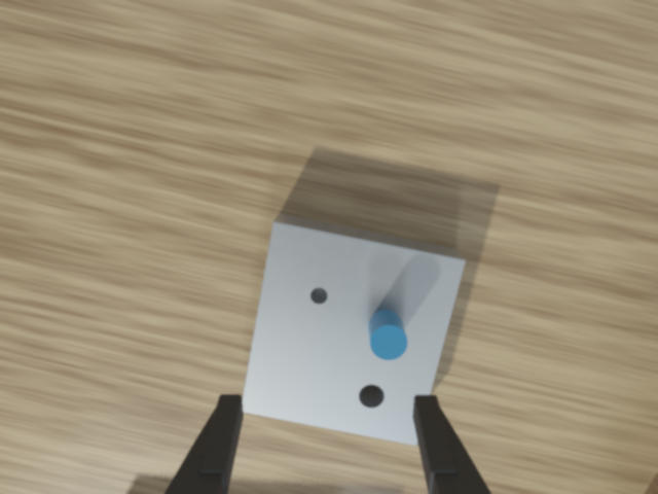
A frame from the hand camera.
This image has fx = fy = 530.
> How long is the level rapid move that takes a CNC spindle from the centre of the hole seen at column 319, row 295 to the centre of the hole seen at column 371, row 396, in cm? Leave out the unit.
5
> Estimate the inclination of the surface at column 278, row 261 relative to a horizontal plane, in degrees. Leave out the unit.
0
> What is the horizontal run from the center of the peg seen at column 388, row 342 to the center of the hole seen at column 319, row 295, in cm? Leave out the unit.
3
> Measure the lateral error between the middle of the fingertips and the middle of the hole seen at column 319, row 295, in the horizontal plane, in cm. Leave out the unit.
1
